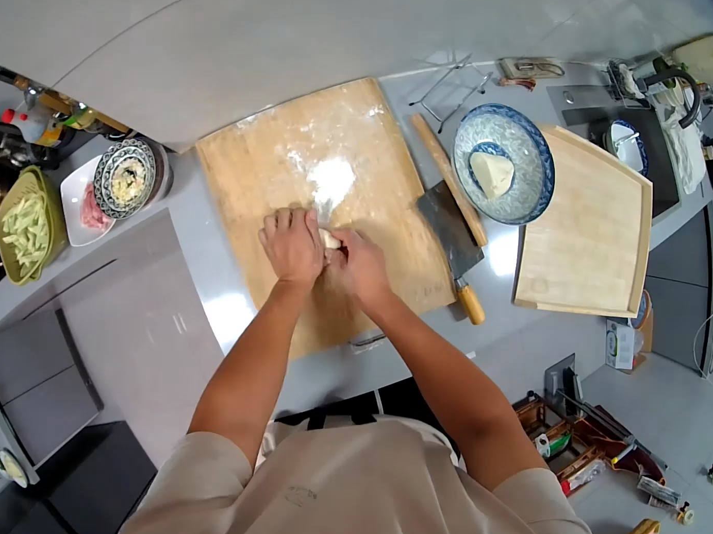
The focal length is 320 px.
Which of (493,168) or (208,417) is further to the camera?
(493,168)

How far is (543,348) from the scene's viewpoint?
5.170ft

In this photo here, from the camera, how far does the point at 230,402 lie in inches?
12.25

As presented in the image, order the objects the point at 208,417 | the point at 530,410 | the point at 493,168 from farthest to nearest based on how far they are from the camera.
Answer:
the point at 530,410 → the point at 493,168 → the point at 208,417

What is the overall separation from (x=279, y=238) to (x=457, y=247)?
0.322 meters

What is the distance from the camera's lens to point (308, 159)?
1.752 ft

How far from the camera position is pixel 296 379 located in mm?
583

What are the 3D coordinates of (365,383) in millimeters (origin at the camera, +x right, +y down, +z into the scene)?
(23, 249, 649)

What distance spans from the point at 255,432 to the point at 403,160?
1.616 feet

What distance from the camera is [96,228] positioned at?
1.590 feet

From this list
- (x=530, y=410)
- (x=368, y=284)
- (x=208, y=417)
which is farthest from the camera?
(x=530, y=410)

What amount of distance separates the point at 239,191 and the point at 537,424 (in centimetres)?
183.7

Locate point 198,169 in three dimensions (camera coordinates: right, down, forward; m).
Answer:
(-0.295, -0.191, 0.529)

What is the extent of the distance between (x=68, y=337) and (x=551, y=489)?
80.65 inches

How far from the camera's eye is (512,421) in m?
0.316

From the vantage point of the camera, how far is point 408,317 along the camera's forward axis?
17.29 inches

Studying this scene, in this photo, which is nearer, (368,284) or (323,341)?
(368,284)

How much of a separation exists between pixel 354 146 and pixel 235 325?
0.399 metres

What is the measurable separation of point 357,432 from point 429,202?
0.400 meters

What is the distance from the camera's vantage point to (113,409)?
1236 millimetres

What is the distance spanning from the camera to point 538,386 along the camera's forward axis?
60.81 inches

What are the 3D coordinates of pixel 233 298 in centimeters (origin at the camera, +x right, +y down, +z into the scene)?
(-22.9, 5.8, 56.1)

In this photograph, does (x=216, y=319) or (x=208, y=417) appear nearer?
(x=208, y=417)
